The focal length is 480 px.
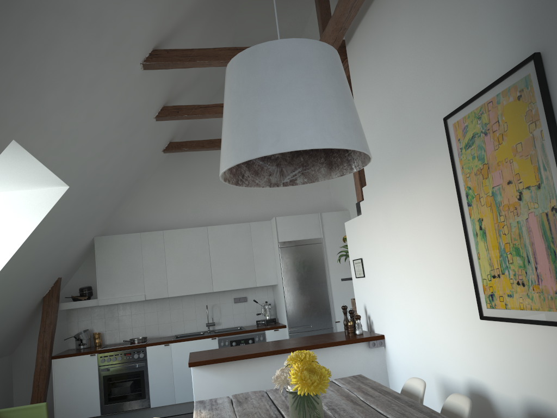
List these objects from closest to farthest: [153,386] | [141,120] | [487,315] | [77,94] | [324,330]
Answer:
[487,315] → [77,94] → [141,120] → [153,386] → [324,330]

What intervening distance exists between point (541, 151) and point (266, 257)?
4935 mm

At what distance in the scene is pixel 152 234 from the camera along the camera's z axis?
6572mm

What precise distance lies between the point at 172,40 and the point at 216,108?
1.21 meters

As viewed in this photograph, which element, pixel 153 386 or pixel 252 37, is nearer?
pixel 153 386

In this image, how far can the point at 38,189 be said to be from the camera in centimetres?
451

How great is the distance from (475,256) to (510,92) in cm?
91

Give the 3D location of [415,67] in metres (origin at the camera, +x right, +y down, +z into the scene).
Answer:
(0.91, -0.95, 3.22)

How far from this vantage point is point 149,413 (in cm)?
596

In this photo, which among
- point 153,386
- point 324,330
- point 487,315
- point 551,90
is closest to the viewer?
point 551,90

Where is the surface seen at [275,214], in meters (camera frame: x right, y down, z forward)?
(-0.05, 0.09, 7.37)

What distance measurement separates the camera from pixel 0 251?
4.36 metres

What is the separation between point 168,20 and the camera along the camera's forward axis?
4197 mm

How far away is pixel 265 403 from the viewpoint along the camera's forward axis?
9.21 feet

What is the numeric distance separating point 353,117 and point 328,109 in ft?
0.49

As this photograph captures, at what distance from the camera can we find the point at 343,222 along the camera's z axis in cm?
675

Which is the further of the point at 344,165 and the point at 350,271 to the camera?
the point at 350,271

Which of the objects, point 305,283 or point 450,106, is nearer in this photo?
point 450,106

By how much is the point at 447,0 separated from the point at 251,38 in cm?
415

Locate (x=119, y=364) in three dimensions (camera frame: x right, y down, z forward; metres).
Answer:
(-1.96, 1.92, 5.96)

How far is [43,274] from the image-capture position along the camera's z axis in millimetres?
5503

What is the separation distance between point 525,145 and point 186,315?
18.4ft

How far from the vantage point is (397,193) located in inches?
144
